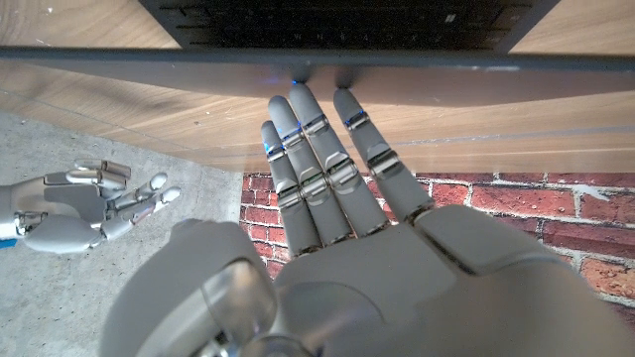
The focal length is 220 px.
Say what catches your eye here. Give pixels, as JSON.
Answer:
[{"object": "dark keyboard", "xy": [346, 20]}]

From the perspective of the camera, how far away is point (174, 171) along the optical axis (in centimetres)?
88.5

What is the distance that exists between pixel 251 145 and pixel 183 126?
0.16m

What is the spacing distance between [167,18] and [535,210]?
0.76 m

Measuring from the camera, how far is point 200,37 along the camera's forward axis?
8.34 inches

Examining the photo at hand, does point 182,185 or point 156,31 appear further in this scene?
point 182,185

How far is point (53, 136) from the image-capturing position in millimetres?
616

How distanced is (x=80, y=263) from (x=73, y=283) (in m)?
0.05

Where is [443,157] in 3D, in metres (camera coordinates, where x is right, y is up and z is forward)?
(0.293, 0.056, 0.497)

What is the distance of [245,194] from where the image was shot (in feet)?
3.49

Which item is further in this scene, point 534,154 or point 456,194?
point 456,194

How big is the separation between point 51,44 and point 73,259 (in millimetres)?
666

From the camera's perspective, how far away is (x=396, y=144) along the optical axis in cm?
45.0

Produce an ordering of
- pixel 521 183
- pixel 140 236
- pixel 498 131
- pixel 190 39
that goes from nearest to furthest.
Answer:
pixel 190 39 → pixel 498 131 → pixel 521 183 → pixel 140 236

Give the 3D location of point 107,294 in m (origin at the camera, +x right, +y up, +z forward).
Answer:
(-0.672, -0.330, 0.723)

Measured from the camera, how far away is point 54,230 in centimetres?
25.9

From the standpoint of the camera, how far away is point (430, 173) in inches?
25.67

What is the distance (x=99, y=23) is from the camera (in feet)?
0.72
